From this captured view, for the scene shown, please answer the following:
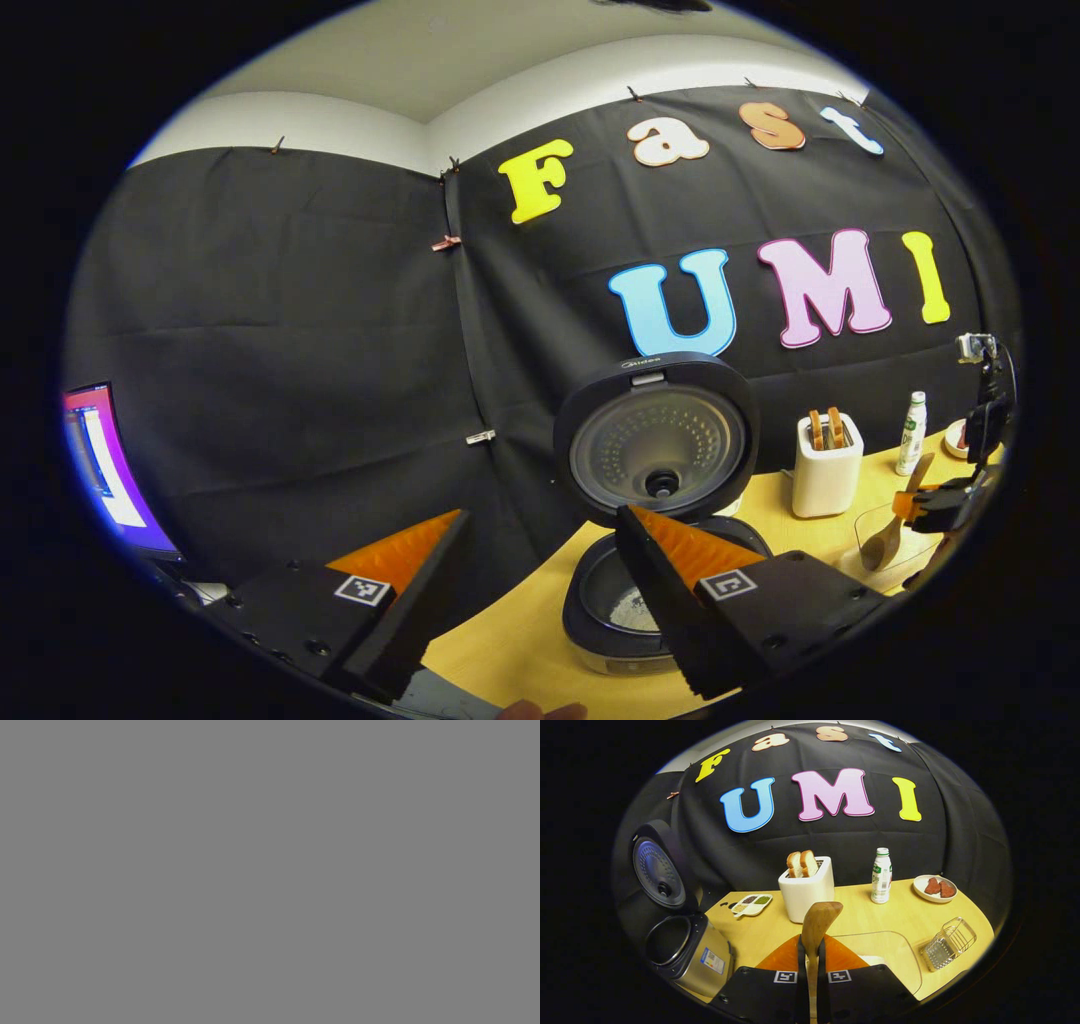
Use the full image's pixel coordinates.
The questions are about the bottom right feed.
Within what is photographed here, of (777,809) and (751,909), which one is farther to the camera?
(777,809)

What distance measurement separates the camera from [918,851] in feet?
1.894

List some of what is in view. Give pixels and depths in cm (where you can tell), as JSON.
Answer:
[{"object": "rice cooker", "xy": [685, 952]}, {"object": "yellow bench", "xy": [860, 914], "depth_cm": 39.2}]

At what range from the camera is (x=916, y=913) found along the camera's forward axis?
12.42 inches

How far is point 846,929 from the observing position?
34.1 centimetres

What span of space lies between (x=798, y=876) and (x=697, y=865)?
662 millimetres

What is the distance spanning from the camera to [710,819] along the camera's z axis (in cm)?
55.2

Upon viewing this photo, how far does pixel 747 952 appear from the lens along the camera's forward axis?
276 mm

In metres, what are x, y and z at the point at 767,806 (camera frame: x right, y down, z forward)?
(-0.205, -0.373, 0.555)

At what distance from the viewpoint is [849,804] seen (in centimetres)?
53.5

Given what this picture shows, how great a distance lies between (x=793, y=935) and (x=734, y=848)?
57.7cm

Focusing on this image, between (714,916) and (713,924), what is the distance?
69 millimetres

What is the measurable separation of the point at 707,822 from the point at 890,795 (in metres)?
1.006

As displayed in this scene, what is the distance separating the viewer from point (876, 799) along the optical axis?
0.507m

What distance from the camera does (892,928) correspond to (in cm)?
29.8

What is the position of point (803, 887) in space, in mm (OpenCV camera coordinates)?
(-18, 37, 333)

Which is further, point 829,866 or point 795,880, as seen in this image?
point 829,866

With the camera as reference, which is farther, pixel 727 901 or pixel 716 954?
pixel 727 901
